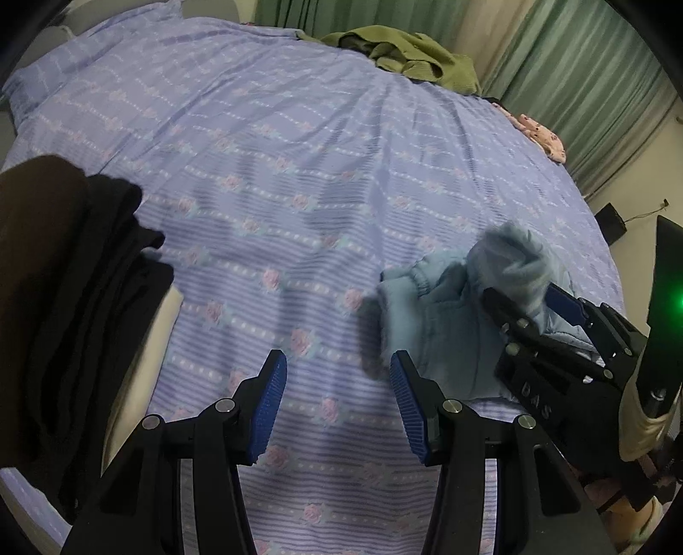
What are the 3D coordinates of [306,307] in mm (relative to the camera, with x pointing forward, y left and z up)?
(230, 28, -15)

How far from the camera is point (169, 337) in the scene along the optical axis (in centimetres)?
19.8

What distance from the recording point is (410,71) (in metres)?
0.626

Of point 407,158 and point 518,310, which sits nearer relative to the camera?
point 518,310

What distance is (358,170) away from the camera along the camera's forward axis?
0.302 metres

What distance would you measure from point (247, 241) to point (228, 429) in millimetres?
207

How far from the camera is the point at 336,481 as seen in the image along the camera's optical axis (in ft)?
0.586

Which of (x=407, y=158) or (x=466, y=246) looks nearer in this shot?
(x=466, y=246)

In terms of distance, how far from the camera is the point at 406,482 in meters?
0.185

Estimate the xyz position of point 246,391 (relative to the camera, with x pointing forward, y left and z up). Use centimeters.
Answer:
(8.2, 3.2, -3.5)

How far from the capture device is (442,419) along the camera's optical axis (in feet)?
0.231

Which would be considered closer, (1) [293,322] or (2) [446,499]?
(2) [446,499]

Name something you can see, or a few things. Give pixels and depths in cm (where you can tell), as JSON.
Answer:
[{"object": "olive green garment", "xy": [409, 51]}, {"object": "pink patterned cloth", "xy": [542, 132]}, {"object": "pants", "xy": [435, 308], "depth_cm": 20.6}]

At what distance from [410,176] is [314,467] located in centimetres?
36.1

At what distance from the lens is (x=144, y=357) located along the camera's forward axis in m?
0.172

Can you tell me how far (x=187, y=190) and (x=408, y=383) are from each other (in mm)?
294

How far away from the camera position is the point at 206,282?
223 millimetres

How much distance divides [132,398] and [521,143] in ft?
3.796
